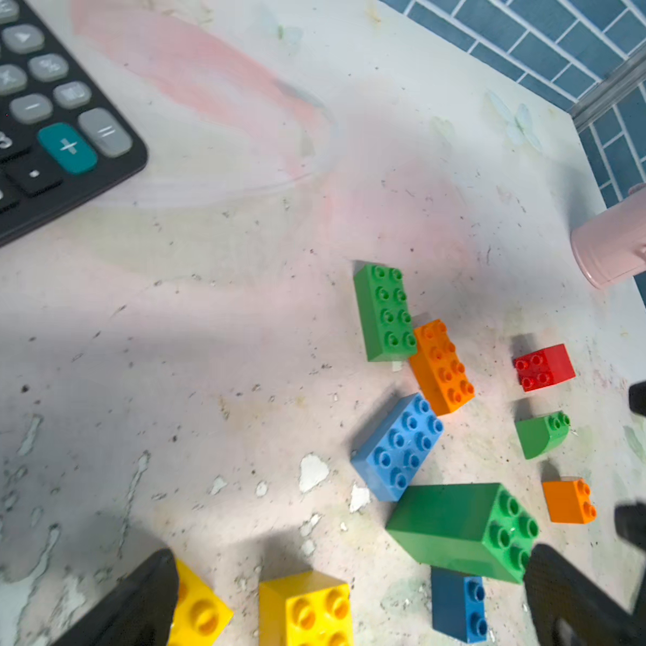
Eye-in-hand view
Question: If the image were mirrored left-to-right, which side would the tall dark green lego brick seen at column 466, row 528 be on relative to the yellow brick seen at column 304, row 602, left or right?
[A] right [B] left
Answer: [B] left

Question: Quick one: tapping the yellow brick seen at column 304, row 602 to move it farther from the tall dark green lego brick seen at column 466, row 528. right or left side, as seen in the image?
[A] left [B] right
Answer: [B] right

